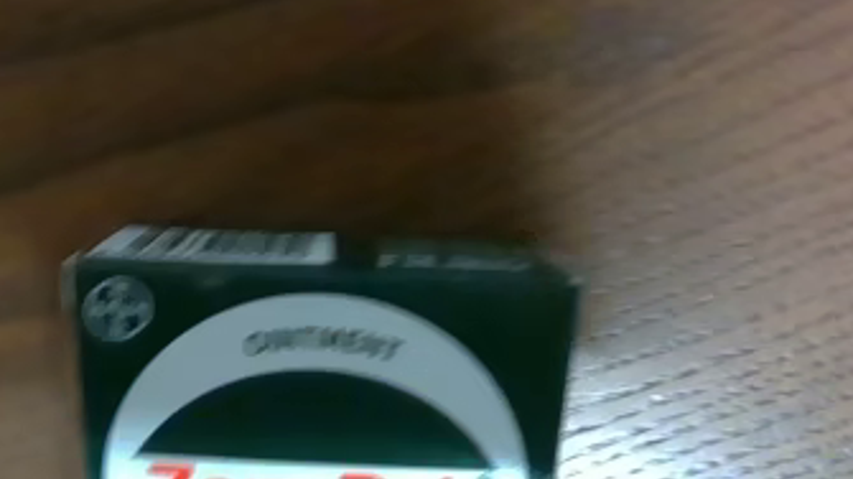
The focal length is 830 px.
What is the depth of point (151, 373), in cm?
10.4
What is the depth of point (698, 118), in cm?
12.1
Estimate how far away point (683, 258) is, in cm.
12.7
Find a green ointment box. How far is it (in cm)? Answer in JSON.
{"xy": [327, 373], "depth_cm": 10.3}
